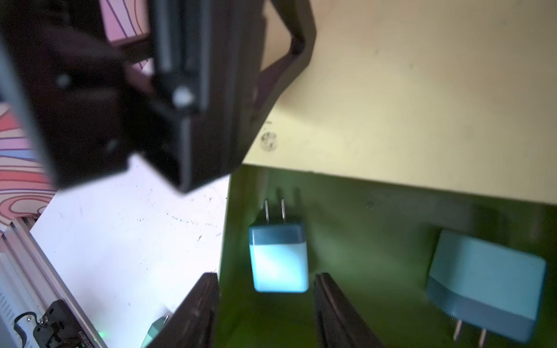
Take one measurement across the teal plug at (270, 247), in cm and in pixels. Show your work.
Actual span ≈ 4.1 cm
Opposite edges: (249, 249), (306, 244)
Span in pixels = sqrt((306 - 249)^2 + (249 - 244)^2) = 57 px
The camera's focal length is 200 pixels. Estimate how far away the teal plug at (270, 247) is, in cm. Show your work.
Depth = focal length * actual span / span in pixels = 200 * 4.1 / 57 = 14.4 cm
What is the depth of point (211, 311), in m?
0.087
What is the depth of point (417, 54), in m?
0.091
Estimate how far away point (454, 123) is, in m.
0.087
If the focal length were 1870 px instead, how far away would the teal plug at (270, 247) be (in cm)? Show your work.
Depth = focal length * actual span / span in pixels = 1870 * 4.1 / 57 = 134.5 cm
